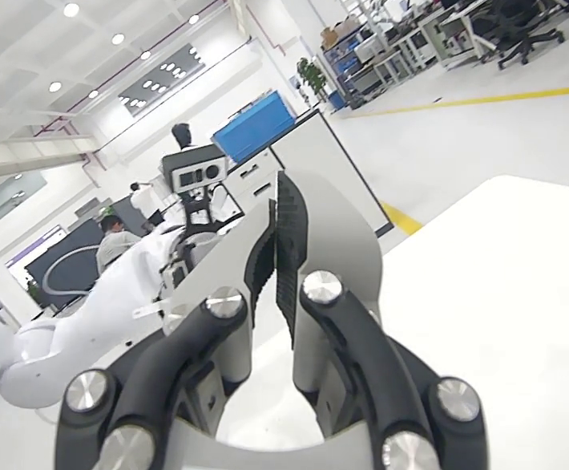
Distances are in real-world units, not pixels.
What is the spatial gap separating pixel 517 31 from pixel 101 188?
5768 millimetres

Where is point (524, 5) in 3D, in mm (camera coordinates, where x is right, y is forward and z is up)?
(2250, 3402, 2125)

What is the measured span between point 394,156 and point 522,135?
132.0 centimetres

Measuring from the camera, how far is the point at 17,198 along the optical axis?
18.837 ft

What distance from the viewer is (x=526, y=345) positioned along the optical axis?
38.6 cm

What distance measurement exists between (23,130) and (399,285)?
6787 millimetres

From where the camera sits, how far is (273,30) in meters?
5.796

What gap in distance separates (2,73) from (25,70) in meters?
0.295

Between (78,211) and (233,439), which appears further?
(78,211)

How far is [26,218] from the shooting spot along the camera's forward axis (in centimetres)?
570.6

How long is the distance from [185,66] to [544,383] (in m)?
6.568

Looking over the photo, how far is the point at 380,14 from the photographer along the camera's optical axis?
5.474 m

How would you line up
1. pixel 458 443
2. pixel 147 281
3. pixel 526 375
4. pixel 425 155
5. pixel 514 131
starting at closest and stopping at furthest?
pixel 458 443
pixel 526 375
pixel 147 281
pixel 514 131
pixel 425 155

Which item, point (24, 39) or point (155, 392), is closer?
point (155, 392)

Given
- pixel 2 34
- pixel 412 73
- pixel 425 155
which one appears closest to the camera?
pixel 425 155

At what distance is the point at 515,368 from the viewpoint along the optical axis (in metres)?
0.375

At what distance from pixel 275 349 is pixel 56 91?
20.067 feet

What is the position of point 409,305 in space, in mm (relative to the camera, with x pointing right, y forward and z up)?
(174, 550, -92)

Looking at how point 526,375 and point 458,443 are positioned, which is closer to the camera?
point 458,443

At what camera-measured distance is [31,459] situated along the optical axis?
9.110 ft

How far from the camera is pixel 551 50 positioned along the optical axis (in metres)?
3.270

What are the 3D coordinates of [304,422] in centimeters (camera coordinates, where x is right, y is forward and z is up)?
(2.7, 49.9, -23.0)

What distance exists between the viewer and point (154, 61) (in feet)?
19.245
